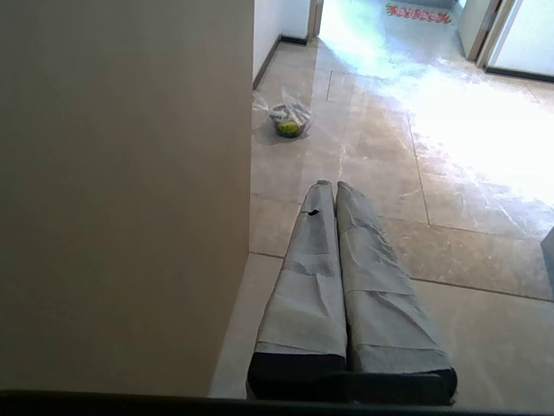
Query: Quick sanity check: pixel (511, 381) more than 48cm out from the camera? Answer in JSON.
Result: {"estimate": true}
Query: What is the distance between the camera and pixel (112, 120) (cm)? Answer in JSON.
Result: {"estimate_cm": 27.4}
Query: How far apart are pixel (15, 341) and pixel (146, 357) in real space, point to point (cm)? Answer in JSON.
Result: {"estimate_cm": 21.9}
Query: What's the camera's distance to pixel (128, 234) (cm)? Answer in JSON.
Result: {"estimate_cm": 32.8}
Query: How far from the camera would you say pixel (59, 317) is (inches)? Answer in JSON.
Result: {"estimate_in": 9.7}
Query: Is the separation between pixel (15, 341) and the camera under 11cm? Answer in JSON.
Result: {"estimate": false}
